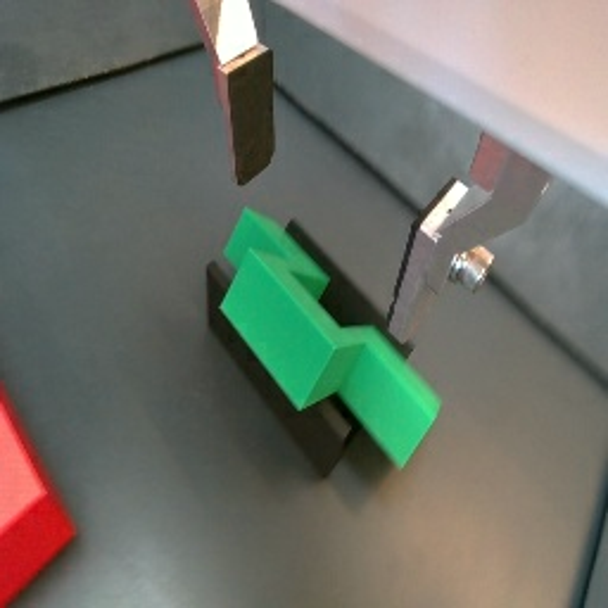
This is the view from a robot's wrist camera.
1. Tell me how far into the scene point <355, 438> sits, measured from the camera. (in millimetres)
256 mm
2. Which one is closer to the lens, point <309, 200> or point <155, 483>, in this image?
point <155, 483>
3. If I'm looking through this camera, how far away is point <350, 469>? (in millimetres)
244 mm
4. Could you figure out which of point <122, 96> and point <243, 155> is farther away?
point <122, 96>
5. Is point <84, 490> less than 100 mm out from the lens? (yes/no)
no
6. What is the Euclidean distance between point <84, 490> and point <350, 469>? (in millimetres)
160 mm
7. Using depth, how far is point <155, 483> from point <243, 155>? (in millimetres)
154 mm
